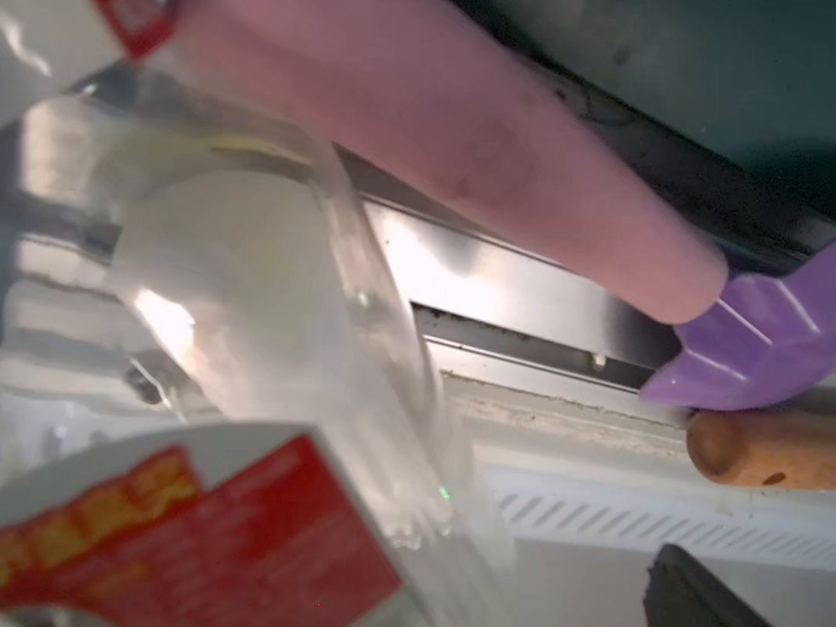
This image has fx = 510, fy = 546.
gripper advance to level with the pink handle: 12 mm
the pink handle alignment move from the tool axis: 9 mm to the left / 86 mm up
